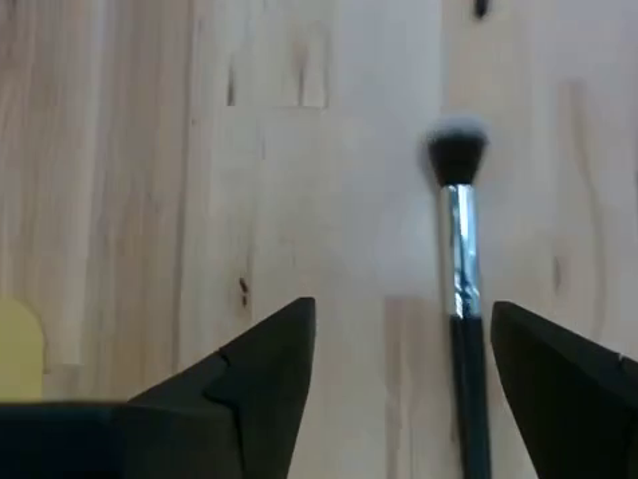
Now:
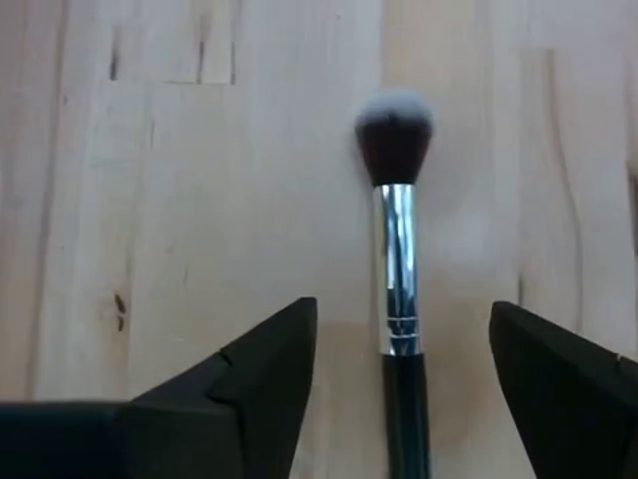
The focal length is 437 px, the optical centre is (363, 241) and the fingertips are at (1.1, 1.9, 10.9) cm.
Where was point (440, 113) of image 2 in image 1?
[493, 129]
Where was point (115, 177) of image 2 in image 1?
[236, 185]
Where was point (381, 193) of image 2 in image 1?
[447, 192]
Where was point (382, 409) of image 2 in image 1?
[449, 363]
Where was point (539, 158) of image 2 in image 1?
[569, 166]
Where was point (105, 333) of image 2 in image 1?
[232, 309]
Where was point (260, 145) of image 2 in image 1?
[350, 156]
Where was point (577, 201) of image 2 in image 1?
[597, 199]
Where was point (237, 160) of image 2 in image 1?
[332, 168]
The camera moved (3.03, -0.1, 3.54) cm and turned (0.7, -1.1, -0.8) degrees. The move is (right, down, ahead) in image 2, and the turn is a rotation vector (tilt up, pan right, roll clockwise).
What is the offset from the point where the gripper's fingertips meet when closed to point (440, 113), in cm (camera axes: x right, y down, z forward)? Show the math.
Match in image 1: (493, 129)
Lens distortion: small
With the camera's turn undone = (493, 129) rotated by (-0.7, 1.1, 0.8) degrees = (503, 136)
Parallax in x = 503 − 440 = 63 px
Pixels from centre = 503 − 363 = 140 px
Depth = (focal length × move right − pixels from centre × move ahead) / parallax = (437 × 3.03 − 140 × 3.54) / 63 = (1324.11 − 495.6) / 63 = 828.51 / 63 = 13.2 cm
Right of the camera = (x − centre x) × depth / focal length = (440 − 363) × 13.2 / 437 = 2.3 cm
Down from the camera = (y − centre y) × depth / focal length = (113 − 241) × 13.2 / 437 = -3.9 cm
Offset = (right, down, depth) − fingertips = (2.3, -3.9, 13.2) − (1.1, 1.9, 10.9) = (1.2, -5.8, 2.3) cm
Between the fingers? no
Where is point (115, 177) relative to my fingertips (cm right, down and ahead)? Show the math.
Match in image 1: (236, 185)
Lens distortion: small
With the camera's turn undone = (236, 185) rotated by (-0.7, 1.1, 0.8) degrees = (246, 189)
Parallax in x = 246 − 115 = 131 px
Pixels from centre = 246 − 363 = -117 px
Depth = (focal length × move right − pixels from centre × move ahead) / parallax = (437 × 3.03 − (-117) × 3.54) / 131 = (1324.11 − (-414.18)) / 131 = 1738.29 / 131 = 13.3 cm
Right of the camera = (x − centre x) × depth / focal length = (115 − 363) × 13.3 / 437 = -7.5 cm
Down from the camera = (y − centre y) × depth / focal length = (177 − 241) × 13.3 / 437 = -1.9 cm
Offset = (right, down, depth) − fingertips = (-7.5, -1.9, 13.3) − (1.1, 1.9, 10.9) = (-8.6, -3.8, 2.4) cm
Between the fingers? no
